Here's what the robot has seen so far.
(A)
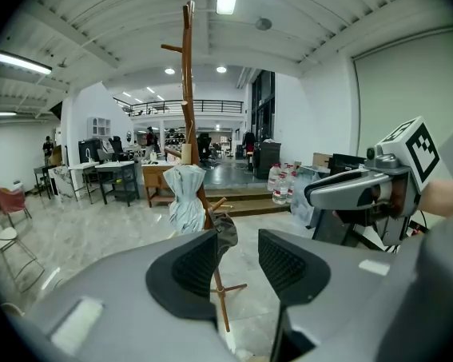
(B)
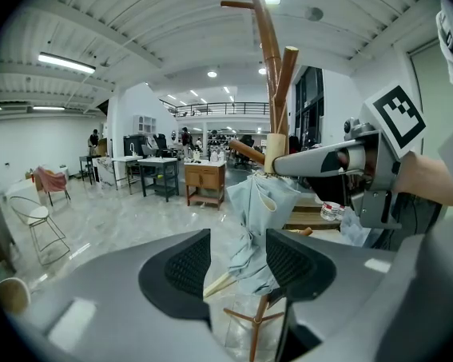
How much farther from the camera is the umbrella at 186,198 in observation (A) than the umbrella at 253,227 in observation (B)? 17.5 centimeters.
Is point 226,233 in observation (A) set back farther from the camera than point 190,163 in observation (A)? Yes.
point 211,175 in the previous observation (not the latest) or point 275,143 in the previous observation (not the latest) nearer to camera Point 275,143 in the previous observation (not the latest).
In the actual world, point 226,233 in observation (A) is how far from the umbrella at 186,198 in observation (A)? 23.1 centimeters.
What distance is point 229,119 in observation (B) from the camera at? 558.1 centimeters.
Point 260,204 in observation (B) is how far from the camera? 15.2 centimeters.
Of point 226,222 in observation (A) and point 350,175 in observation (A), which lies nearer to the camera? Point 350,175 in observation (A).
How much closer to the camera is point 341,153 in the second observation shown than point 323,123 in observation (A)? 136.3 centimeters.
